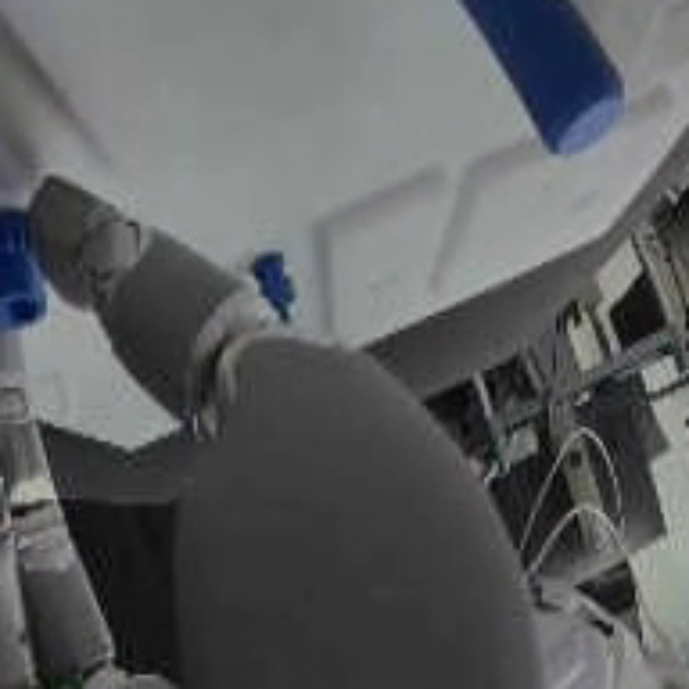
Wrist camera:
Q: Give me the depth of the spot at (392, 52). In centimetres, please.
A: about 11.4 centimeters
Q: What distance separates the spot at (310, 285) from the camera? In centimetres, please.
A: about 22.2 centimeters
Q: farther from camera: the spot at (331, 263) or the spot at (109, 55)?
A: the spot at (331, 263)
Q: How far does the camera sit from the spot at (245, 44)? In centimetres, please.
A: about 9.3 centimeters
Q: Let me know the depth of the spot at (19, 238). In centimetres, please.
A: about 9.6 centimeters
Q: Does the spot at (360, 59) lie beyond 7.7 centimeters of the camera? Return a boolean.
A: true
